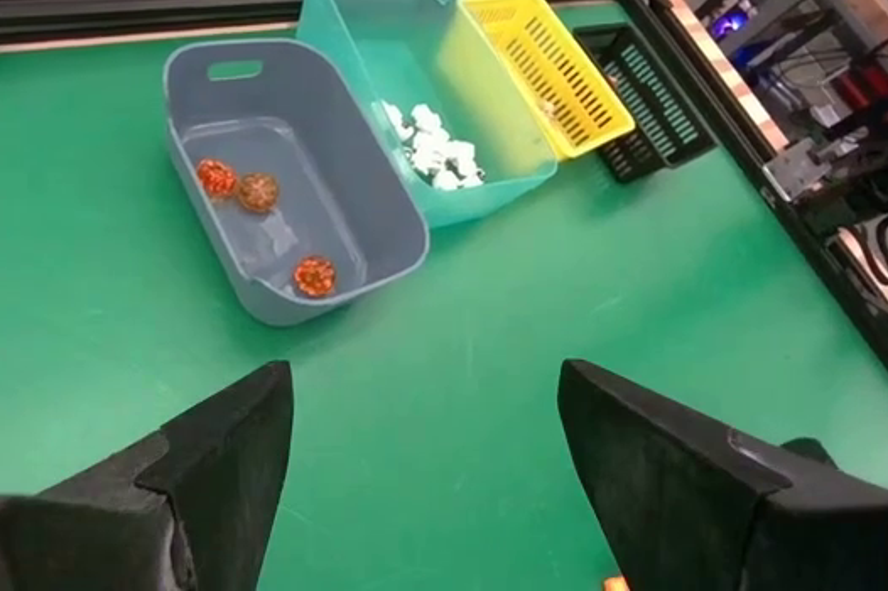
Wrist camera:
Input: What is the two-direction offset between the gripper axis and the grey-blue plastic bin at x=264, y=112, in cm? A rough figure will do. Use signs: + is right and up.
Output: (-8, 4)
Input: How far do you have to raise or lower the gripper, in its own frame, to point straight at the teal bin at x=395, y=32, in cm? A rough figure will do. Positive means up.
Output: 10
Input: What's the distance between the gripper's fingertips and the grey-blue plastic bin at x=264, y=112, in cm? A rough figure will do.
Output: 28
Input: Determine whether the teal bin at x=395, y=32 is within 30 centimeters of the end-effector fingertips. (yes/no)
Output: No.
